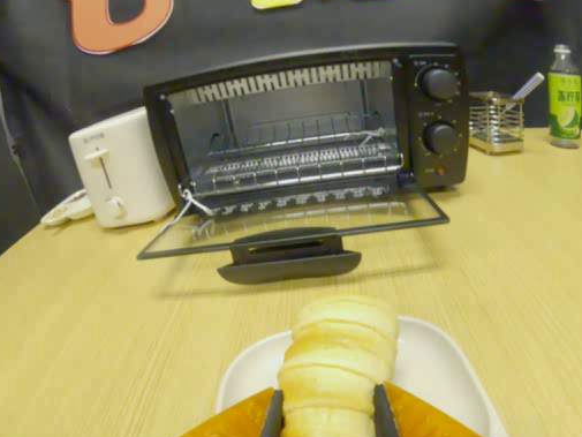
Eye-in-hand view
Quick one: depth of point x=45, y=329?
I'd estimate 28.9 centimetres.
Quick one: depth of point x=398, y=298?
I'd estimate 25.1 centimetres.
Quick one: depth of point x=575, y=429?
I'd estimate 11.5 centimetres.
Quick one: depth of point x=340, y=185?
I'd estimate 39.9 centimetres.
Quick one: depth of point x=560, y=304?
I'd estimate 20.2 centimetres.
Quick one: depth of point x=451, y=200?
I'd estimate 38.8 centimetres.
